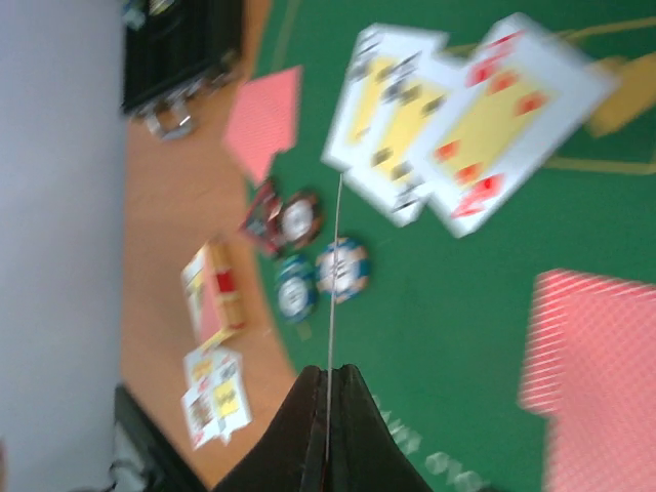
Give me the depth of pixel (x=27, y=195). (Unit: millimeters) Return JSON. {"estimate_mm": 632}
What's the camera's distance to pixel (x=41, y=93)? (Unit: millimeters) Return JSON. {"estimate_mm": 631}
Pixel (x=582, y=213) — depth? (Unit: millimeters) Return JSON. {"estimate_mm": 166}
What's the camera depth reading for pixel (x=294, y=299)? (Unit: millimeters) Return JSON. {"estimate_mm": 299}
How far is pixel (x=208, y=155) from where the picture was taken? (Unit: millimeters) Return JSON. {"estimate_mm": 435}
